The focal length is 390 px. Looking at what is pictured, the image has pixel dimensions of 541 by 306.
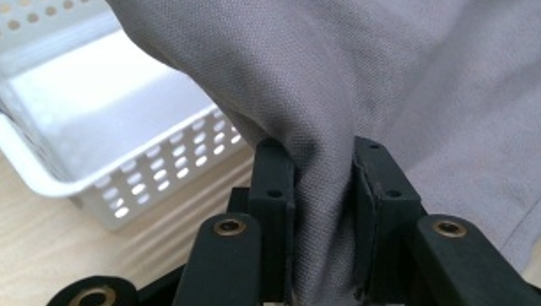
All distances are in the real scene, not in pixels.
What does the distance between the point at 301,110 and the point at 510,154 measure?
106 millimetres

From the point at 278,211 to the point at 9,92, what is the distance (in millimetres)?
305

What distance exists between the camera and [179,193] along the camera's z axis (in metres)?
0.278

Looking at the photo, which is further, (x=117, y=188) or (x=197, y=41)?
(x=117, y=188)

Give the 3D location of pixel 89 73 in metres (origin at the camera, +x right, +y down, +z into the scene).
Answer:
(-0.150, -0.066, 0.324)

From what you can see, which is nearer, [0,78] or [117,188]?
[117,188]

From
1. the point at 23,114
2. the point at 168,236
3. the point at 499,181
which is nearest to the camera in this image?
the point at 499,181

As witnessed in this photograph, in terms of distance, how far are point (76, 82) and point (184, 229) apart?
0.158 metres

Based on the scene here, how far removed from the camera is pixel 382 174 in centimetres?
8.6

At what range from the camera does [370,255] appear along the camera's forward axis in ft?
0.257

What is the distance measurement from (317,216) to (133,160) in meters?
0.138

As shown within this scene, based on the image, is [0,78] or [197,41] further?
[0,78]

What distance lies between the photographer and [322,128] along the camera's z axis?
90mm

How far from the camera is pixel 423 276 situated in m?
0.069

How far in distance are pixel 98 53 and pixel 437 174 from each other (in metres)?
0.306

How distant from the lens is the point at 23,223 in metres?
0.258

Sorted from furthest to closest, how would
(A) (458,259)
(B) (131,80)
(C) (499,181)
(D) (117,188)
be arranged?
1. (B) (131,80)
2. (D) (117,188)
3. (C) (499,181)
4. (A) (458,259)

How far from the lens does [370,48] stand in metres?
0.115

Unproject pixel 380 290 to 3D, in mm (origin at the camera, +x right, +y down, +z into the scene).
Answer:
(23, 29, 80)

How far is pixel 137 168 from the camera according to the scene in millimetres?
212

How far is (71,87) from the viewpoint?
0.316m

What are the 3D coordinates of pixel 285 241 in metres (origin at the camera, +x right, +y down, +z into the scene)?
(0.003, 0.018, 0.079)

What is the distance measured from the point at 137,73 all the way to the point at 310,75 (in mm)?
273
